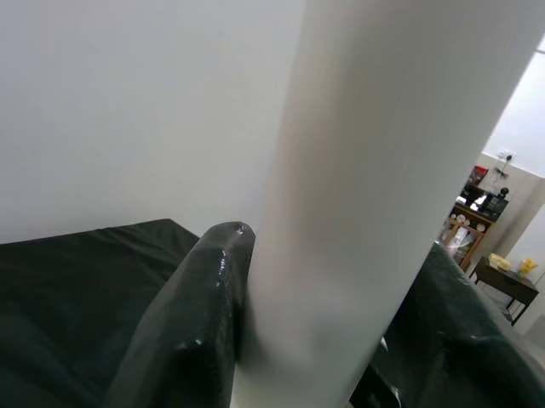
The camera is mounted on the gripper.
1. Can you tell how far the surface at (x=254, y=328) is from the camera? I need it in inches. Use a full sentence.
The range from the camera to the surface at (x=254, y=328) is 3 inches.
2. How far is the surface at (x=276, y=360) from where the picture was taken? I need it in inches. Use a full sentence.
From the lens, the surface at (x=276, y=360) is about 3 inches away.
3. How long would a straight line from the surface at (x=404, y=319) to the surface at (x=276, y=360) be? I need it in inches. Use a full sentence.
A string stretched from the surface at (x=404, y=319) to the surface at (x=276, y=360) would measure 1 inch.
4. Camera distance of the surface at (x=404, y=319)? I need it in inches. Use a full sentence.
The surface at (x=404, y=319) is at a depth of 3 inches.
5. camera to the surface at (x=340, y=222) distance pls
I need it in inches. Use a full sentence.
The estimated depth of the surface at (x=340, y=222) from the camera is 2 inches.
6. How far is the surface at (x=351, y=344) to the surface at (x=340, y=222)? I need it in inches. Use a full sentence.
Taking depth into account, the surface at (x=351, y=344) and the surface at (x=340, y=222) are 1 inch apart.
